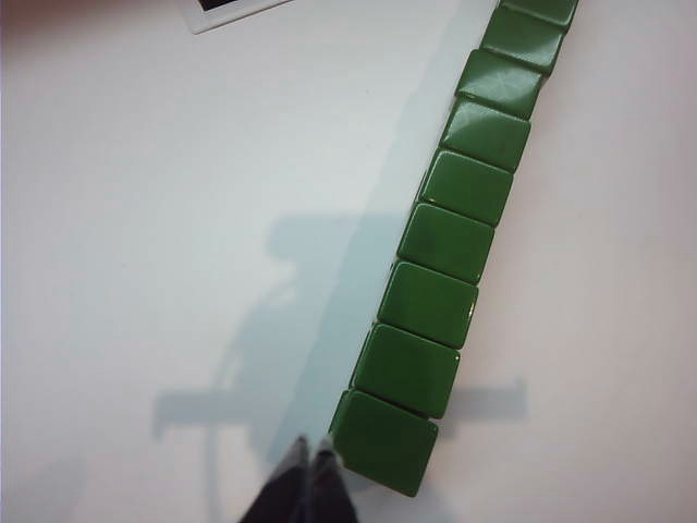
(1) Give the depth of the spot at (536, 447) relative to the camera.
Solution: about 26.7 centimeters
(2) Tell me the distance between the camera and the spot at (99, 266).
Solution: about 27.9 centimeters
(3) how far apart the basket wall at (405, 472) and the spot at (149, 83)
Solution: No basket wall in view, so I can't say.
